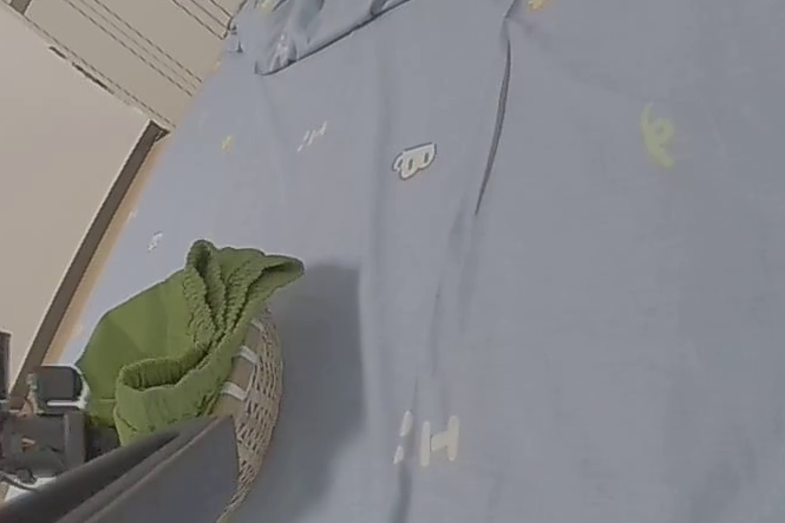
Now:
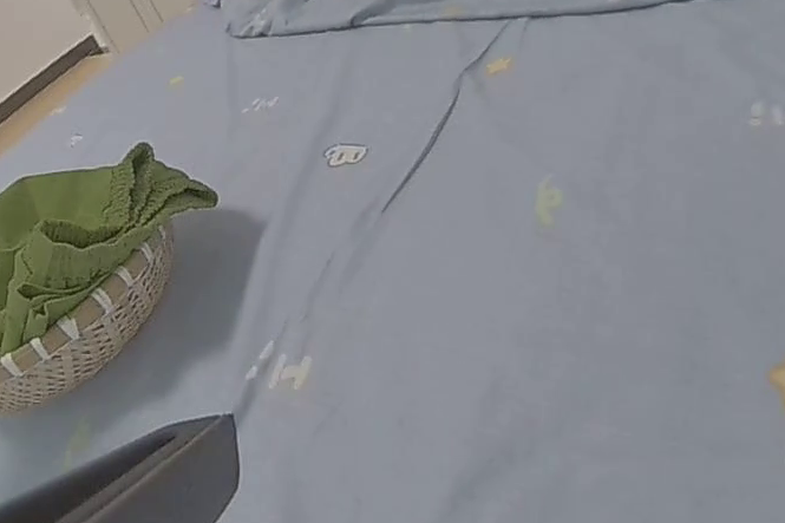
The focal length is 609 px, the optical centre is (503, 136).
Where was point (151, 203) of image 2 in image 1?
[233, 300]
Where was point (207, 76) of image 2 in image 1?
[253, 126]
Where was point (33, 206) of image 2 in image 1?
[129, 338]
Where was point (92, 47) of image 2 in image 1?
[156, 132]
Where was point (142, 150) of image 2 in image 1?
[200, 248]
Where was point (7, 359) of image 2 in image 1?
out of view
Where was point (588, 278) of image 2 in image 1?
[744, 218]
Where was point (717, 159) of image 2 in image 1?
out of view
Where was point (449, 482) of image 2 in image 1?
out of view
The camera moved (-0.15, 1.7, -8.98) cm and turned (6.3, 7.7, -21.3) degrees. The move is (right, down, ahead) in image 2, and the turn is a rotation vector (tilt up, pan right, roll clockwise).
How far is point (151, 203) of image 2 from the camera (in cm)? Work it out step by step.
Same point in image 1: (233, 300)
Lens distortion: too large to triangulate
Depth by eye ≈ 45.9 cm
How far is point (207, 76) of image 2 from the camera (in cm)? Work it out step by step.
Same point in image 1: (253, 126)
Lens distortion: too large to triangulate
Depth by eye ≈ 90.7 cm
